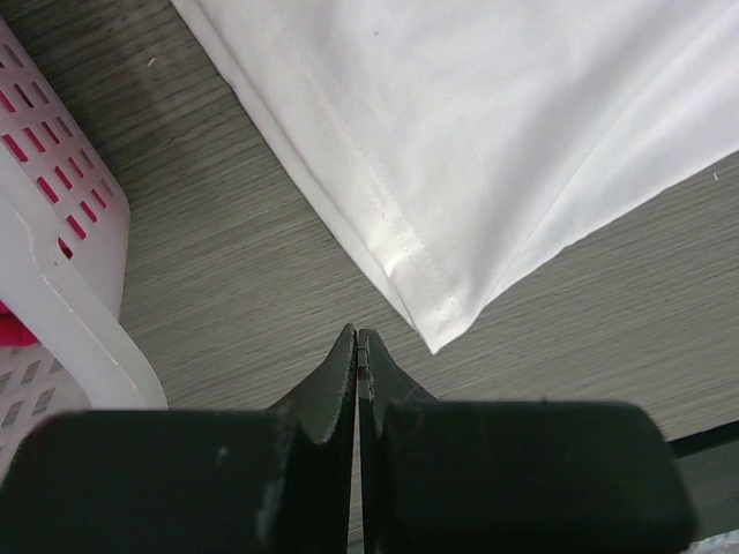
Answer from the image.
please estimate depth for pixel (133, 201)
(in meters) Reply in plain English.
Its depth is about 0.174 m.
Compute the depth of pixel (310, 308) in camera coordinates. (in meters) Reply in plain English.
Pixel (310, 308) sits about 0.206 m away.
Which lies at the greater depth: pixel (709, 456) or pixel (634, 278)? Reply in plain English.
Pixel (709, 456) lies farther out.
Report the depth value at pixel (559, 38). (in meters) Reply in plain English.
The depth is 0.157 m.
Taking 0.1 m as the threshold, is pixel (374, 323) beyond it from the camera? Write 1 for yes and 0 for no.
1
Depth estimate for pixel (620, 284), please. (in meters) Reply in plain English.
Maybe 0.216 m.
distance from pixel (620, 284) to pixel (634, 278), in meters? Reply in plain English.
Best guess: 0.007 m.
